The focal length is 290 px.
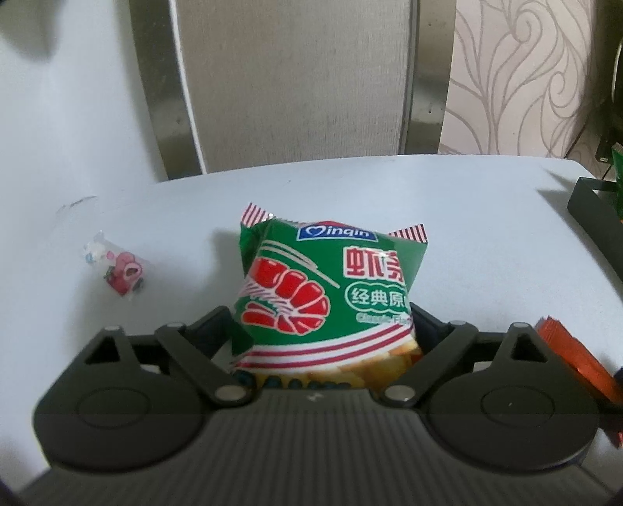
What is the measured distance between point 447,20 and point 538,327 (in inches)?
13.42

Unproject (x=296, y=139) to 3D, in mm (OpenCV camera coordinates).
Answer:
(-25, -131, 359)

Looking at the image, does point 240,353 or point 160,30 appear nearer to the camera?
point 240,353

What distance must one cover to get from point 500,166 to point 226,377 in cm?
36.6

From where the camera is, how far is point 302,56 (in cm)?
28.5

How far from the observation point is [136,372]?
6.1cm

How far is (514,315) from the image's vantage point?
152 mm

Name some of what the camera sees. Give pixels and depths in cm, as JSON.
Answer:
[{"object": "small pink wrapped candy", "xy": [123, 273], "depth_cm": 18.0}, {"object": "green prawn-cracker bag", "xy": [323, 296], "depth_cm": 9.5}]

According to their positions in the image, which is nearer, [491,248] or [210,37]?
[491,248]

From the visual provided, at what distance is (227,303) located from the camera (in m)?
0.17

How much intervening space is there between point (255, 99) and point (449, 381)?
34.4 cm

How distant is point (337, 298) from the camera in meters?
0.10

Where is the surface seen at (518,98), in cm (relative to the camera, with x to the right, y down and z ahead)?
(36.2, -25.5, 37.8)

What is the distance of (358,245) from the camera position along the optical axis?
113 mm

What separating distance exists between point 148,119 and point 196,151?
10.9 cm

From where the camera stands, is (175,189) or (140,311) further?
(175,189)

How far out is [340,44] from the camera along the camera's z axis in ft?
0.92

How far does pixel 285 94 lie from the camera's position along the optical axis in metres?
0.32
